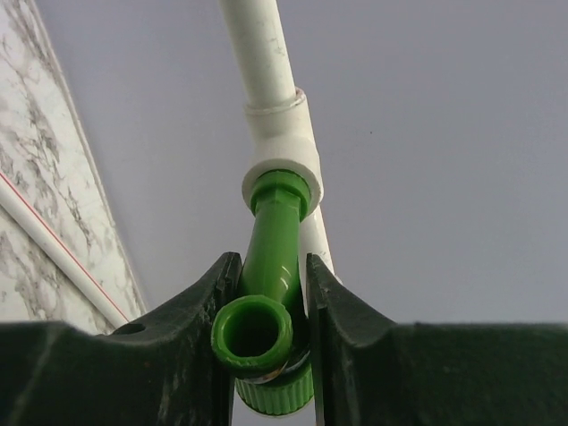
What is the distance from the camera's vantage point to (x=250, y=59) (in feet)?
0.509

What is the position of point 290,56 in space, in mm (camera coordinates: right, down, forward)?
(10, -250, 561)

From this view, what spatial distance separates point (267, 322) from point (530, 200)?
64.5 centimetres

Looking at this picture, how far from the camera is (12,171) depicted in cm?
46.1

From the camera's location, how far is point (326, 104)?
1.880ft

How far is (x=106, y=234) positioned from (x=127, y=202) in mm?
70

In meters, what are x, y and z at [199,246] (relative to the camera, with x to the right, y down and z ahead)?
(-0.162, 0.064, 0.670)

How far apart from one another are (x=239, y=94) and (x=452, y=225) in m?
0.429

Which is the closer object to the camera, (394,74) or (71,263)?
(71,263)

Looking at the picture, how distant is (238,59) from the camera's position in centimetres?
16.0

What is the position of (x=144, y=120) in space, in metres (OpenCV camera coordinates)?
(-0.245, -0.162, 0.615)

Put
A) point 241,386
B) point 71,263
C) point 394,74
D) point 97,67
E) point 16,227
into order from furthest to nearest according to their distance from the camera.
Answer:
point 97,67, point 394,74, point 71,263, point 16,227, point 241,386

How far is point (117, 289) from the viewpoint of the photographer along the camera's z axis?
63.1 centimetres

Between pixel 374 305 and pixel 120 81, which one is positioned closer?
pixel 120 81

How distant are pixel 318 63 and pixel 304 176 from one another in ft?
1.505

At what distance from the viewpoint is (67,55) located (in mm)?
597

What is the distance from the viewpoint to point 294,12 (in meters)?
0.543

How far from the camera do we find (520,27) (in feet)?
1.680

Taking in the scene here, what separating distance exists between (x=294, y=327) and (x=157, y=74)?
1.948 feet

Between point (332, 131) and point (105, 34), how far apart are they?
0.411 meters

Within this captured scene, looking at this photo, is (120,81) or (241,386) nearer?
(241,386)

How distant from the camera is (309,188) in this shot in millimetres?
161

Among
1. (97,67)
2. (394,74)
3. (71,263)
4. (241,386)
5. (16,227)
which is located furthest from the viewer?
(97,67)
